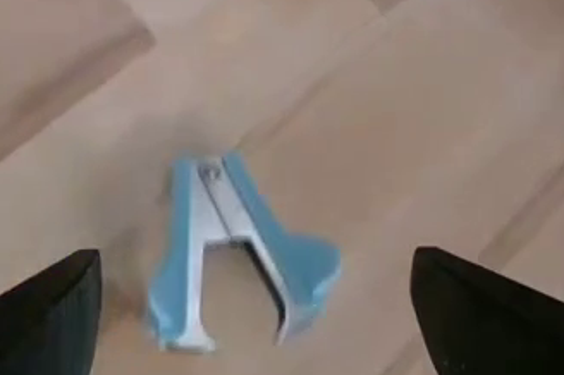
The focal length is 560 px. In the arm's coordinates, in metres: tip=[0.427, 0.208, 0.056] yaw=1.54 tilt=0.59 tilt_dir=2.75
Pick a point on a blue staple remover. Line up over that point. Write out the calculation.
Blue staple remover: pixel (224, 215)
Going straight down, the gripper lands at: (197, 274)
Error right in the picture ≈ 0.004 m
Error up in the picture ≈ 0.015 m
Picture right, in the arm's axes = (cos(yaw), sin(yaw)) = (cos(1.54), sin(1.54)) = (0.031, 1.000)
Picture up, in the arm's axes = (-sin(yaw), cos(yaw)) = (-1.000, 0.031)
Move = error right × picture right + error up × picture up = 0.004 × (0.031, 1.000) + 0.015 × (-1.000, 0.031) = (-0.015, 0.004) m
New position = tip + move = (0.427, 0.208) + (-0.015, 0.004) = (0.412, 0.212) m
Length of the move = √((-0.015)² + 0.004²) = 0.016 m
Lined up before moving (within 0.02 m)? 0.016 < 0.02, so yes
